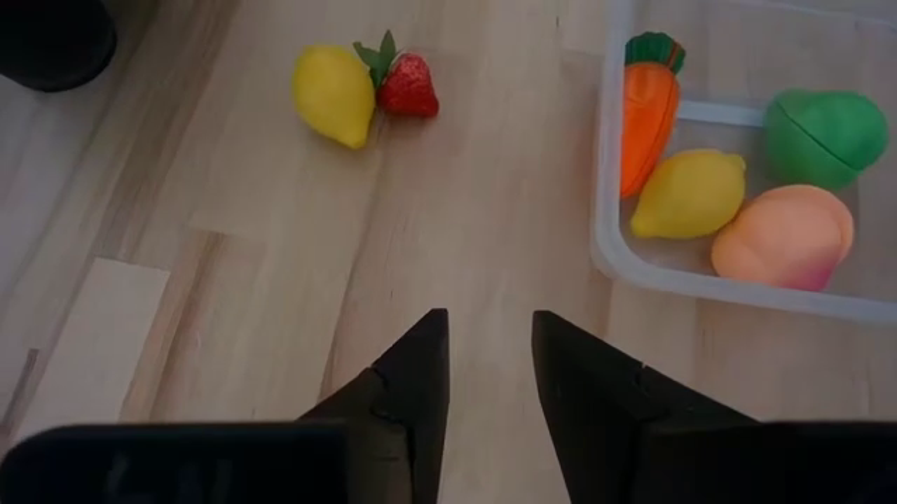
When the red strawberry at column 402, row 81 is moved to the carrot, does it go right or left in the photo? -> right
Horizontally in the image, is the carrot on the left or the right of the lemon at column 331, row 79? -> right
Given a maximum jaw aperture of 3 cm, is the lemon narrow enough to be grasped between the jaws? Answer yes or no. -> No.
